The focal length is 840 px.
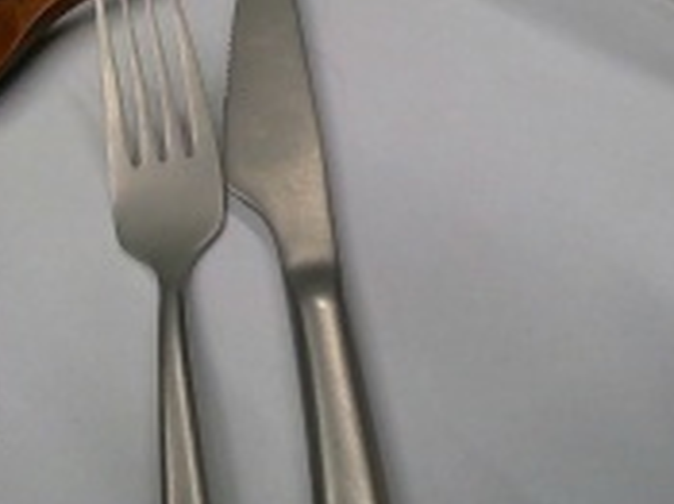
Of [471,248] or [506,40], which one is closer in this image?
[471,248]

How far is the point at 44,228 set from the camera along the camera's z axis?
0.17 meters

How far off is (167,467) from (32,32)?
0.380 ft

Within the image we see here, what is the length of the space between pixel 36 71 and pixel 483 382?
0.13 meters

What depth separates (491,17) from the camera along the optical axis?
7.79 inches

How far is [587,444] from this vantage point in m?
0.14

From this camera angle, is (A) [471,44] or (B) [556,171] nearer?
(B) [556,171]

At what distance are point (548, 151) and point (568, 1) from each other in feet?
0.16

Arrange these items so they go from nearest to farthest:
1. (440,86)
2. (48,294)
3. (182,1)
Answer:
(48,294), (440,86), (182,1)

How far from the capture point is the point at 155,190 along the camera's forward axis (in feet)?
0.57

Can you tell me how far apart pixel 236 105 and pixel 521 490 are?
0.10 meters

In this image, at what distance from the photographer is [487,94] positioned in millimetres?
183

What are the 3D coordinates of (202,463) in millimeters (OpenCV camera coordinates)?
(-22, 34, 138)

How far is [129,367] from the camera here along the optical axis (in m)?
0.15

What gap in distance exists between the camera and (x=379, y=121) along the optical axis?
0.18 meters

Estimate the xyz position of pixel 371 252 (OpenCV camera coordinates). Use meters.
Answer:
(0.006, 0.000, 0.161)

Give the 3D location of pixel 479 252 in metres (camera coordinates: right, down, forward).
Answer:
(0.026, 0.000, 0.159)

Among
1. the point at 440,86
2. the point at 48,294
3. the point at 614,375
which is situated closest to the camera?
the point at 614,375

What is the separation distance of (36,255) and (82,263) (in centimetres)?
1.1

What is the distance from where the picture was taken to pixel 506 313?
0.493ft

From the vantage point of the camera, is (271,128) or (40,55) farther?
(40,55)

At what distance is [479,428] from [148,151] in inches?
3.62

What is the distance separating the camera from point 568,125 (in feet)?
0.58
